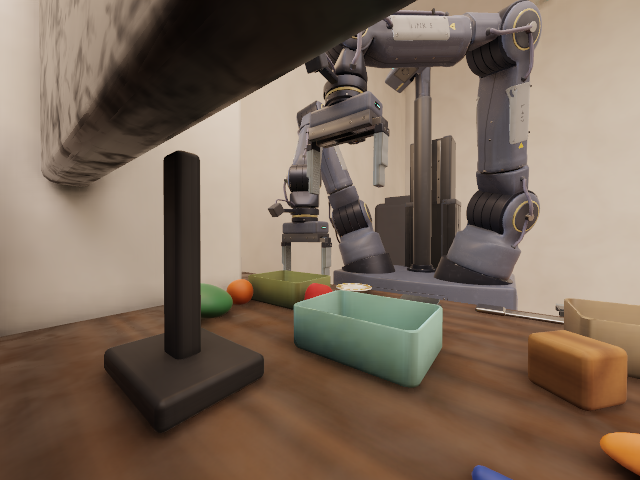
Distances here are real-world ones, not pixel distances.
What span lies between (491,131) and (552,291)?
2.55 m

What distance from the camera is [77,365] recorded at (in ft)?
0.73

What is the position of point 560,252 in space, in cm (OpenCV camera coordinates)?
(212.9, 11.1, 219.3)

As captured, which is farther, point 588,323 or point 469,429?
point 588,323

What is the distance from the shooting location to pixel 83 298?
0.34 meters

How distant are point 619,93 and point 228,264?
3208 mm

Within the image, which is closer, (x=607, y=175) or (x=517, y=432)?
(x=517, y=432)

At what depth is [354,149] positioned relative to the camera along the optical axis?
6.679 ft

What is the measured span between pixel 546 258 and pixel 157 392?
9.871 feet

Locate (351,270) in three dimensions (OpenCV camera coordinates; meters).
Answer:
(0.094, 0.091, 0.741)

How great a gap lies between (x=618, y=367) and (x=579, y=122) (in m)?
3.01

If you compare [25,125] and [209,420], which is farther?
[25,125]

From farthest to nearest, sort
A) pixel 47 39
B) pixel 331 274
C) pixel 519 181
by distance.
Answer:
1. pixel 331 274
2. pixel 519 181
3. pixel 47 39

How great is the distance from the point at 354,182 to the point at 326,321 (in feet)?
6.27

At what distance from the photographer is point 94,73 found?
0.14 metres

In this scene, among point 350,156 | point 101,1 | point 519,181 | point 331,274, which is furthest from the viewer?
point 350,156

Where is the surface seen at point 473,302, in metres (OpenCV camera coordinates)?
(0.332, 0.135, 0.537)

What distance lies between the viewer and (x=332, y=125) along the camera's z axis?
38.4 centimetres

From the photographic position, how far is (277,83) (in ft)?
4.46

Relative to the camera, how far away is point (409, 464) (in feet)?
0.41

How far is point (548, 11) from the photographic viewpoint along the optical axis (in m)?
2.23

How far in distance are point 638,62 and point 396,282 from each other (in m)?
3.01

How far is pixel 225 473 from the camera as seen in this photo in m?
0.12
